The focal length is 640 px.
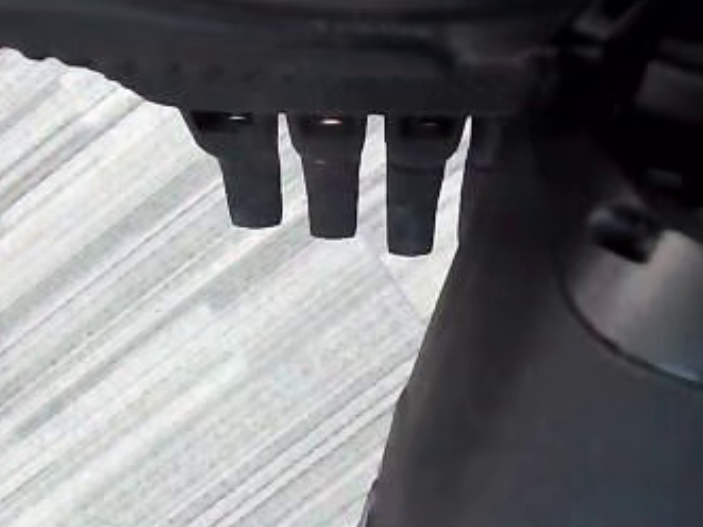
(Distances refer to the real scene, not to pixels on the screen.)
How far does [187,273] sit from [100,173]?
0.18 meters

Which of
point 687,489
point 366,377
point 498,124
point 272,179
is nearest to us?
point 687,489

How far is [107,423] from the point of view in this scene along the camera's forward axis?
70.7cm

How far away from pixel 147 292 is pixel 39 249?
0.16 m

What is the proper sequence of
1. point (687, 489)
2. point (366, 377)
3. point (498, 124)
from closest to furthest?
point (687, 489) < point (498, 124) < point (366, 377)

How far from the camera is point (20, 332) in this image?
76.7 centimetres

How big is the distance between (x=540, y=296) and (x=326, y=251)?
61.0 centimetres

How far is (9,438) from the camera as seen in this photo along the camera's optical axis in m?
0.74

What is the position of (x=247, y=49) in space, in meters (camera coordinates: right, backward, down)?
(-0.010, -0.065, -0.021)

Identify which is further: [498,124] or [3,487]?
[3,487]

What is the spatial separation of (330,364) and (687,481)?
0.59m

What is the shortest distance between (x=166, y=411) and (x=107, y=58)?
0.66 meters

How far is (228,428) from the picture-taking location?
66.2cm

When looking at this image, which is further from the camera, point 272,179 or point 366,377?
point 366,377

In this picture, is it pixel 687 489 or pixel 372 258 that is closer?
pixel 687 489

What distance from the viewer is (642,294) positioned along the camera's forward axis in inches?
2.00

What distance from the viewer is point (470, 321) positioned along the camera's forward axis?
0.07m

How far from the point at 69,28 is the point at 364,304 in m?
0.58

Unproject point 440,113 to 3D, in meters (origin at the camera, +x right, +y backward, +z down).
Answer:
(0.011, -0.079, -0.019)

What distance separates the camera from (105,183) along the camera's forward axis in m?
0.78

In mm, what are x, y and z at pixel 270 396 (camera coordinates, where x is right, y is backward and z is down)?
(-79, -654, 133)

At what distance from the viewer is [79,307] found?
0.75 metres

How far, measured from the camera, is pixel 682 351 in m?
0.05
